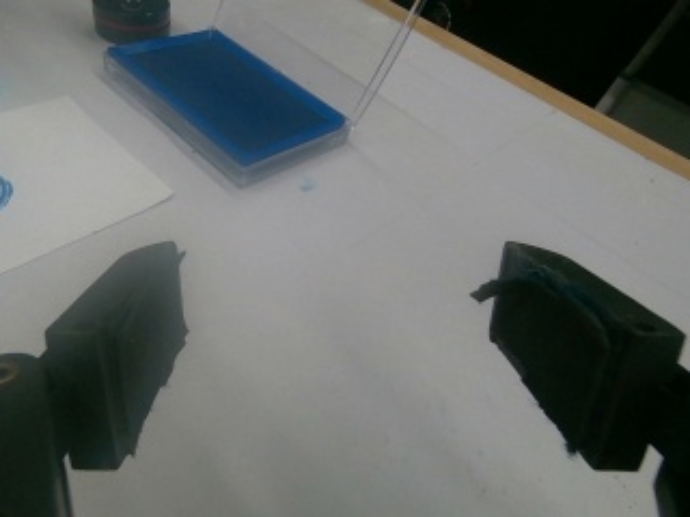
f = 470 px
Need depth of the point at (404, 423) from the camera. 177 mm
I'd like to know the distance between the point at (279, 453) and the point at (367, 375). 48 mm
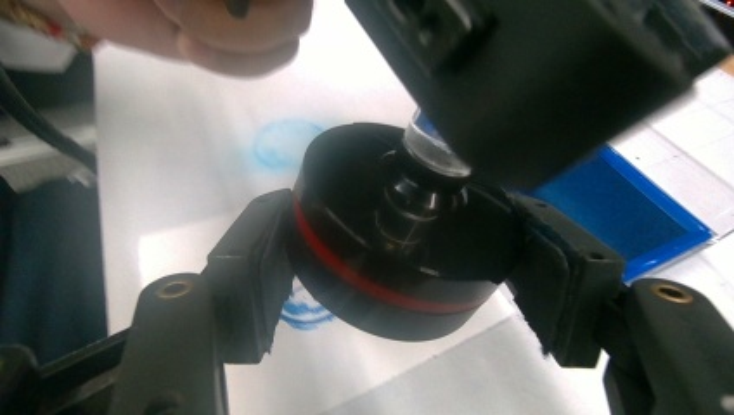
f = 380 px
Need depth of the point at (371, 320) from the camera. 77 mm
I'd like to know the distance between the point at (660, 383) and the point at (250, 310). 63 mm
